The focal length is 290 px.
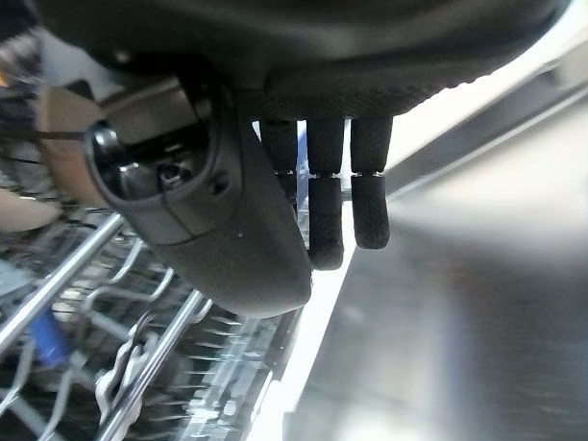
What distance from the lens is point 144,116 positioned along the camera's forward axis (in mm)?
47

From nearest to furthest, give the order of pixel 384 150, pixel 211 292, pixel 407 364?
pixel 211 292 → pixel 384 150 → pixel 407 364

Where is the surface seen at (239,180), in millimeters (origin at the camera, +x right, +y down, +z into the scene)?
(-10, -7, 54)

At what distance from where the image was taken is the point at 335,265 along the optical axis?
0.127 m

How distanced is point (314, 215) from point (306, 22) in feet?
0.308

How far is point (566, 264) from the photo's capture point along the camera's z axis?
0.190 metres

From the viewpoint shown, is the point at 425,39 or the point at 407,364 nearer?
the point at 425,39

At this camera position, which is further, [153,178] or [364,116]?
[364,116]

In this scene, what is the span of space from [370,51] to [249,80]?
2.0 cm

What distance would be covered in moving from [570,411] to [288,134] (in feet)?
0.647

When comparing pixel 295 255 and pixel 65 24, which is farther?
pixel 295 255

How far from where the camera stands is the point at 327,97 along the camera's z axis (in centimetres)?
6.3

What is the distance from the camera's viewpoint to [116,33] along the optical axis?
4.0cm

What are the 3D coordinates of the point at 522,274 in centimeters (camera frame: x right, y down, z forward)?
(16.1, 3.8, 20.6)

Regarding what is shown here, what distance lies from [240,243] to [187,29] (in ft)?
0.127

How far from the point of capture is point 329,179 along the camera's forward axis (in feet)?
0.440

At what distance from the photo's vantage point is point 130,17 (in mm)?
38

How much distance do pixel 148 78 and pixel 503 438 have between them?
0.733 ft

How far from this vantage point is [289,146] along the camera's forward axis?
12.8 cm

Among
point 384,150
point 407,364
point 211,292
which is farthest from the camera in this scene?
point 407,364

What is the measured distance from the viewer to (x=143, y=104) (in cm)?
4.6

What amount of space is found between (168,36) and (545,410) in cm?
22.5

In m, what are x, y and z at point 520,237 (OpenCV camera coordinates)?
(0.174, 0.013, 0.225)
